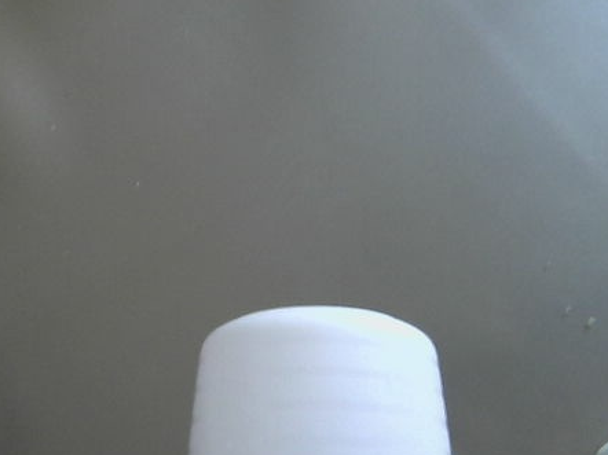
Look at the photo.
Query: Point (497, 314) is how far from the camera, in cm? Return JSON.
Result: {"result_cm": 38.0}
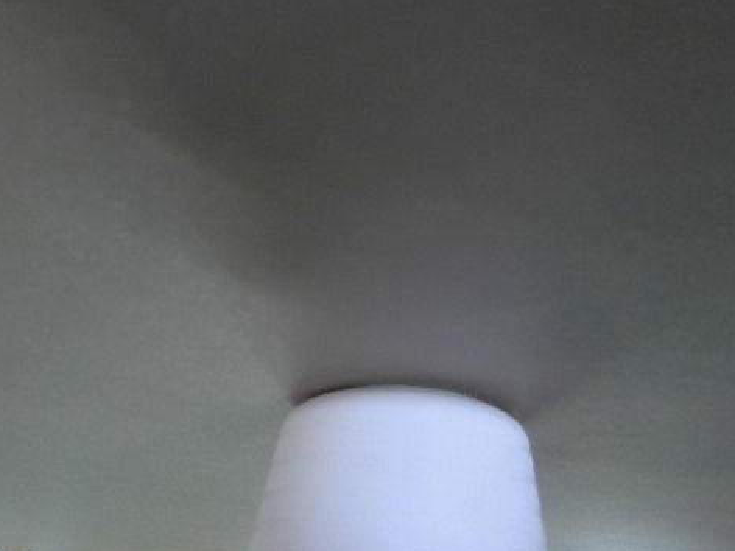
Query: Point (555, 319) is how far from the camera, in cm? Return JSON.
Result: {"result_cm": 11.9}
